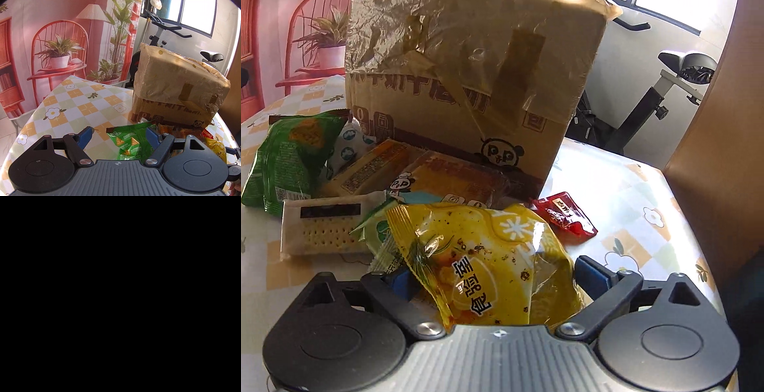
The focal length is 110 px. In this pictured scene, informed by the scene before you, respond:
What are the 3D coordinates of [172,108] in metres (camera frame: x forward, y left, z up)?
(0.292, -0.153, -0.017)

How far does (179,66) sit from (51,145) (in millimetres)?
269

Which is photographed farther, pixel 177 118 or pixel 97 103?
pixel 97 103

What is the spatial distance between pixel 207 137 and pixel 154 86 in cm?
30.1

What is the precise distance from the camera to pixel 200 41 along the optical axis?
33.31 inches

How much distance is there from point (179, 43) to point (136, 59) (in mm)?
592

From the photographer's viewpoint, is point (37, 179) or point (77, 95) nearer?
point (37, 179)

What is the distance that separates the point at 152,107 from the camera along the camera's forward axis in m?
0.304

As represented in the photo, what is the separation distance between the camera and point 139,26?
1272mm

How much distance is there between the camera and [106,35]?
762 mm

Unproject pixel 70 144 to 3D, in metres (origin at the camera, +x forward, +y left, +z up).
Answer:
(0.078, 0.038, -0.034)

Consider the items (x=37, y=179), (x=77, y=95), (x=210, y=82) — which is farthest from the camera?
(x=77, y=95)

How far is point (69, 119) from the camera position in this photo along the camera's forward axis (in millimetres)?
320

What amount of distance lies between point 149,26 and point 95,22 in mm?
1029

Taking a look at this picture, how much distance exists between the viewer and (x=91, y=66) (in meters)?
0.849

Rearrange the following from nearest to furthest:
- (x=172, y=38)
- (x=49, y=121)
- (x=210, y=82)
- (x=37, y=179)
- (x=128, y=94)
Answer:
(x=37, y=179), (x=210, y=82), (x=49, y=121), (x=128, y=94), (x=172, y=38)

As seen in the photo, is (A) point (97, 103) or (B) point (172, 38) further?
(B) point (172, 38)

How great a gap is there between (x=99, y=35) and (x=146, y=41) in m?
0.939

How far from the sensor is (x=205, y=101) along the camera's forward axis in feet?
0.839

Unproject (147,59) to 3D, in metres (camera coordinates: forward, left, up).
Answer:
(0.240, -0.066, 0.098)

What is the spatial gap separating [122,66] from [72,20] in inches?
25.56

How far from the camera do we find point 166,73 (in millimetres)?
240

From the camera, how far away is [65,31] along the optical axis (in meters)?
0.545
